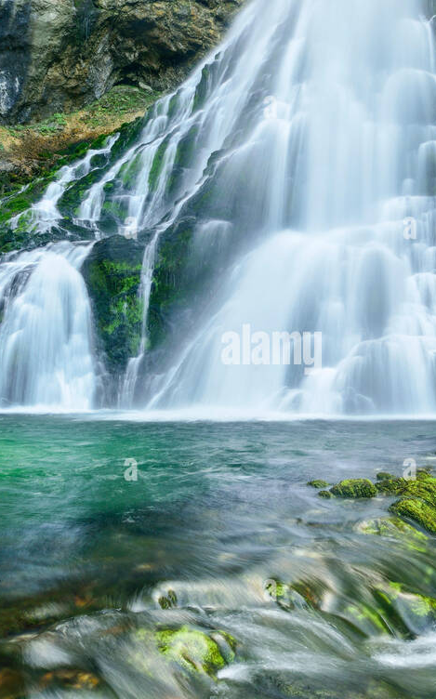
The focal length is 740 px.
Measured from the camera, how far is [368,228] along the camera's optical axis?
57.6 feet

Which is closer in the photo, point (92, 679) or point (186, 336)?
point (92, 679)

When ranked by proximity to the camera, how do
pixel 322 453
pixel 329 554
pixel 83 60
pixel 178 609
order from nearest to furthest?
pixel 178 609, pixel 329 554, pixel 322 453, pixel 83 60

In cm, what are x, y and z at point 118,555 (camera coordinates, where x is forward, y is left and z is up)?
(579, 78, -163)

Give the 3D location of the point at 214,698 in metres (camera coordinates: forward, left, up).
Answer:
(3.68, 0.02, -1.78)

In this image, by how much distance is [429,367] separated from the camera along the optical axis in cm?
1505

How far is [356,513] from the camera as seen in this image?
6846 millimetres

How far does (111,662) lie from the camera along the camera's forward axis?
150 inches

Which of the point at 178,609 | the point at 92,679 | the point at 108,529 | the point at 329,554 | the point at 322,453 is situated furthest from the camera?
the point at 322,453

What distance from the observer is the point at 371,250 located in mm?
16705

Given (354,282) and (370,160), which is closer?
(354,282)

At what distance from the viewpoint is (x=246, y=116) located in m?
22.7

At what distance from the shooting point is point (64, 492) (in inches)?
332

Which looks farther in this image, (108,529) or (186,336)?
(186,336)

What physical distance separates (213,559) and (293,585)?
0.82 metres

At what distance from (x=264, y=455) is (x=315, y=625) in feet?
19.4

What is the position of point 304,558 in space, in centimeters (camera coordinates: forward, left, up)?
(548, -66, -159)

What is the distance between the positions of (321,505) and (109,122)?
84.0 feet

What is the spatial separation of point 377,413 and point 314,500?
7.64 meters

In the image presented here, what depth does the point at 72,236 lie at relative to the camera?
794 inches

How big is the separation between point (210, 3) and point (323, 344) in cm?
1967

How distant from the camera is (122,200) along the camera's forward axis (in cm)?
2268

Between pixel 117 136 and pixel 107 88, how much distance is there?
5373 millimetres
